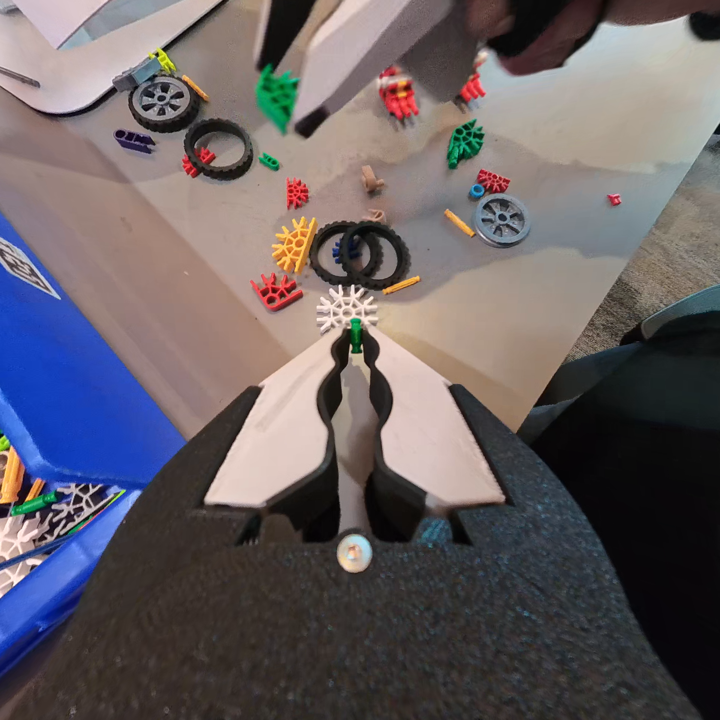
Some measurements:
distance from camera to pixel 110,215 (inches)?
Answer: 7.8
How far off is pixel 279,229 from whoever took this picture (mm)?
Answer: 202
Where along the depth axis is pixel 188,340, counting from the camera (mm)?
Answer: 182
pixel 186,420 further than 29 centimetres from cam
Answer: no
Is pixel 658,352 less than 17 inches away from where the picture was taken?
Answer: yes
